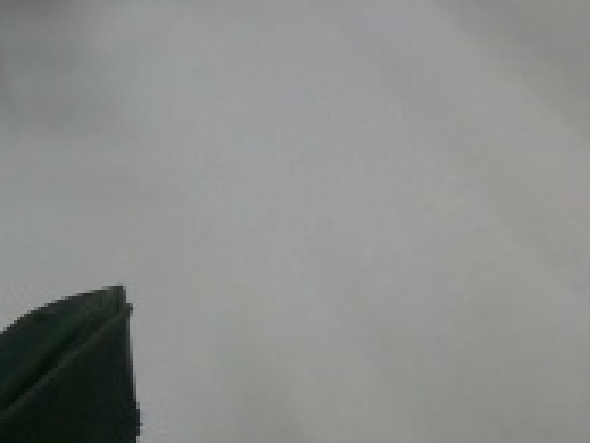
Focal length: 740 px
the point at column 475, row 117 camera depth:
9.8 inches
the point at column 455, row 97 camera distance:
10.1 inches
point-to-point distance the point at column 475, row 117–the point at column 298, row 277:
3.6 inches
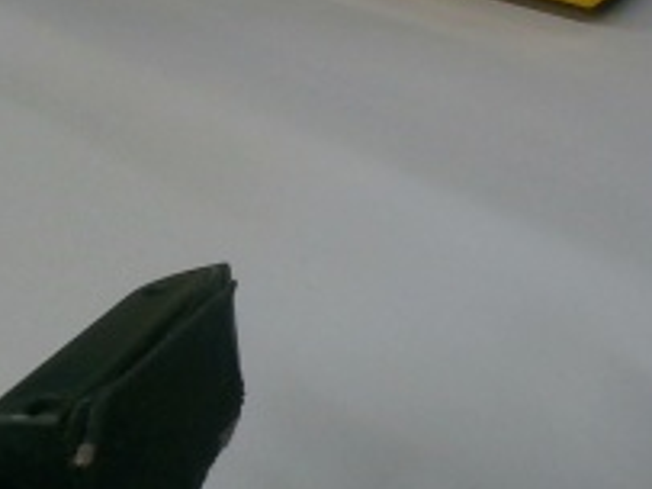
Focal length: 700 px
the point at column 332, row 75 camera depth:
11.0 inches
the point at column 531, row 213 camera distance:
8.0 inches
point-to-point distance the point at column 438, row 72–the point at column 509, row 226:
3.8 inches
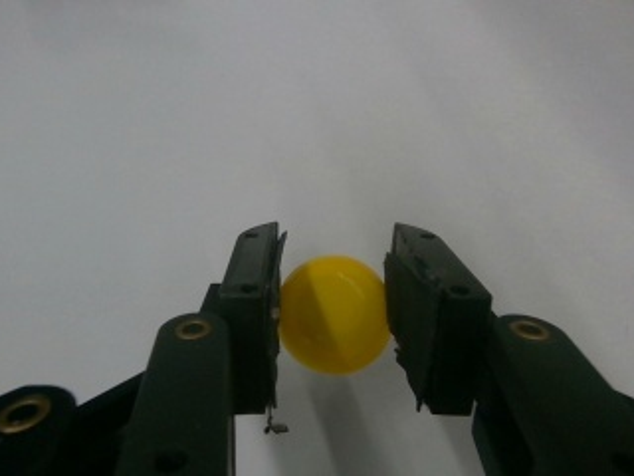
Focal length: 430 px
the point at column 181, row 38 camera depth:
7.7 inches
the point at column 421, row 340 camera distance:
3.1 inches
point-to-point distance the point at column 421, row 340–the point at column 121, row 357:
4.0 inches
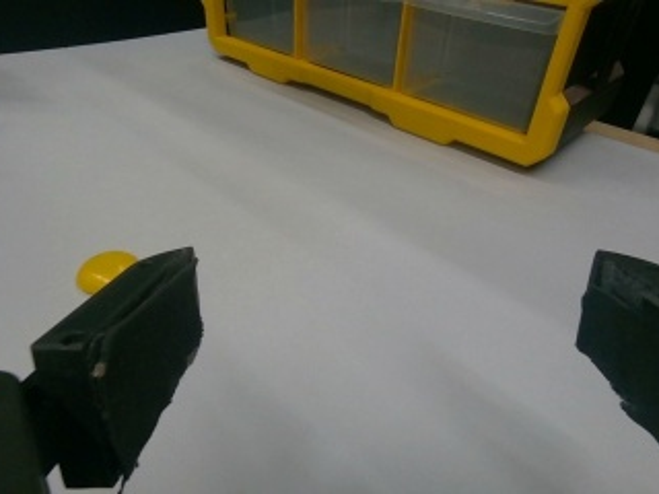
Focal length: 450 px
the point at column 398, row 95 camera depth:
14.6 inches
the point at column 538, row 445 camera distance:
6.1 inches
point-to-point distance the point at column 478, row 425–the point at column 511, row 122:
9.0 inches
